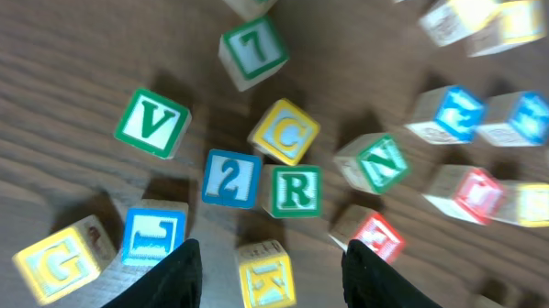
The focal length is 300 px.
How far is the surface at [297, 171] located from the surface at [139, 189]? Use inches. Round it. Approximately 4 inches
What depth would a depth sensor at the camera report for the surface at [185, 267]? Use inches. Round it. Approximately 3 inches
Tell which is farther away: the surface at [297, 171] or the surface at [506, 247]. The surface at [506, 247]
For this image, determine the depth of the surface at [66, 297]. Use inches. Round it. Approximately 7 inches
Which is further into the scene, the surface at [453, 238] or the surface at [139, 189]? The surface at [453, 238]
